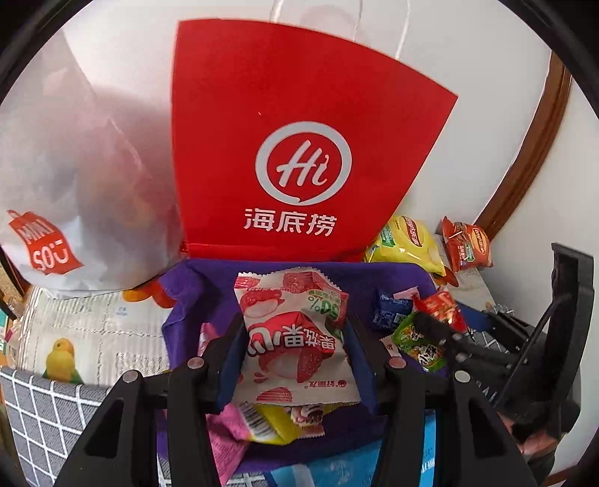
> How far away from the viewer does the red paper bag @ [300, 150] sit? In mm, please.
Around 173 mm.
> Is it more than 160 mm from the camera to the surface at [143, 321]?
Yep.
> What depth does the camera see the purple cloth @ [210, 285] at? In mm, please.
Roughly 246 mm.
> What depth would a depth sensor at the camera report for the surface at [440, 312]? In mm, please.
167 mm from the camera.
> I'd like to know the distance between the red paper bag @ [300, 150] and the purple cloth @ [210, 285]. In mm, please.
Close to 171 mm.
